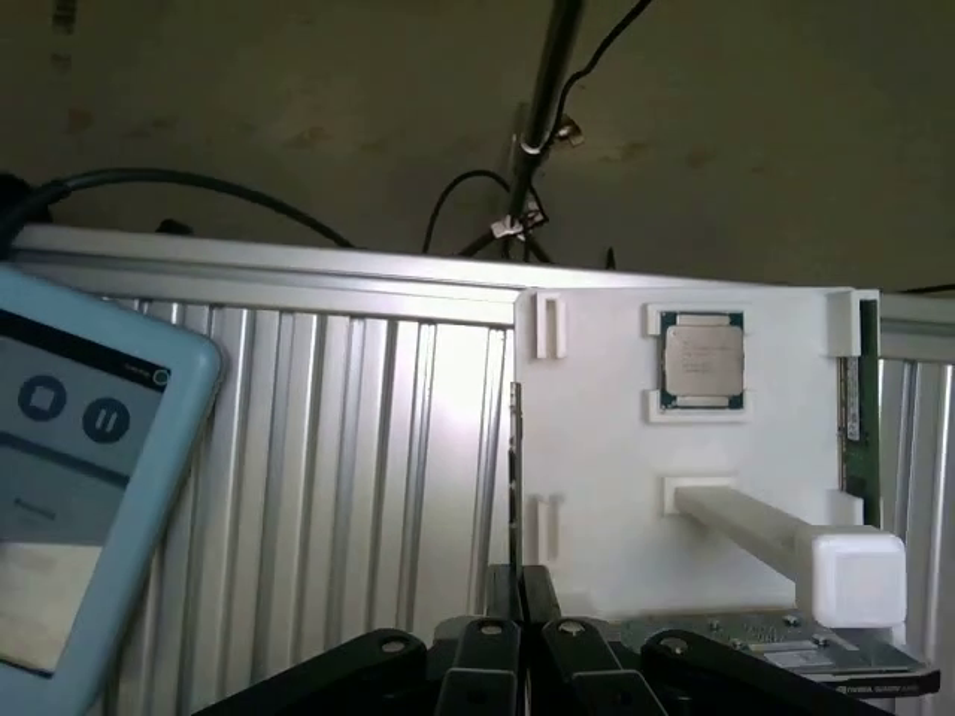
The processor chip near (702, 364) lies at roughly 30.7 cm from the camera.
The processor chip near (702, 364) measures 4.4 cm across.
